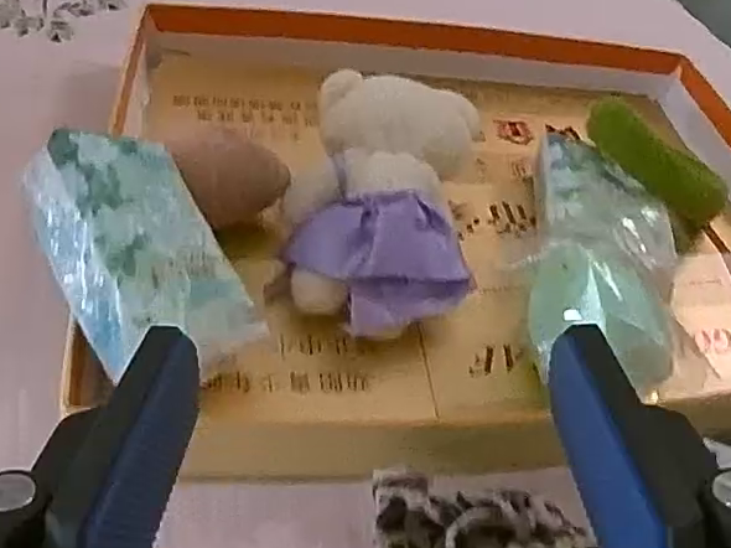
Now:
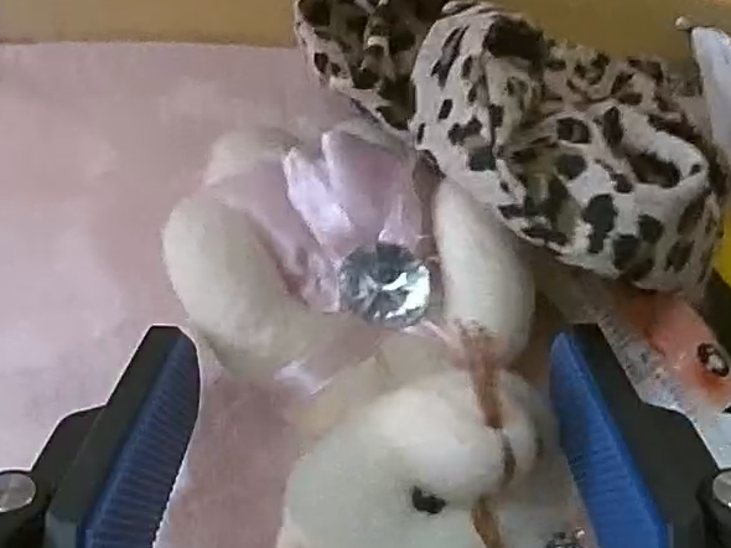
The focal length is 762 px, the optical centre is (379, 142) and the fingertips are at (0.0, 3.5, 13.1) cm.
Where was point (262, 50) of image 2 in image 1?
[337, 487]
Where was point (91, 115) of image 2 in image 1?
out of view
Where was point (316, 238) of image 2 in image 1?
out of view
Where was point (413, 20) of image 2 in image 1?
out of view
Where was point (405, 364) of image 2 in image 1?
out of view
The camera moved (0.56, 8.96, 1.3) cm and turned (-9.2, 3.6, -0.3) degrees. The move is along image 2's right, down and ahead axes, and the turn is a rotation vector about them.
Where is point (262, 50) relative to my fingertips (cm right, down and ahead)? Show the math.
In image 1: (337, 487)
Lens distortion: too large to triangulate
Depth ≈ 20.1 cm
Right of the camera = (x - centre x) × depth / focal length = (262 - 379) × 20.1 / 762 = -3.1 cm
Down from the camera = (y - centre y) × depth / focal length = (50 - 142) × 20.1 / 762 = -2.4 cm
From the fingertips = (right, down, depth) - fingertips = (-3.1, -2.4, 20.1) - (0.0, 3.5, 13.1) = (-3.1, -5.9, 7.0) cm
If I closed now, would that point be between the fingertips? no
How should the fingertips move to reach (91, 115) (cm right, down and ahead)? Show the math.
In image 1: out of view, so can't triangulate
Depth ≈ 17.1 cm
Right of the camera ≈ -6.8 cm
Down from the camera ≈ -0.6 cm
From the fingertips = (right, down, depth) - fingertips = (-6.8, -0.6, 17.1) - (0.0, 3.5, 13.1) = (-6.8, -4.1, 4.0) cm
If I closed now, would that point be between the fingertips? no
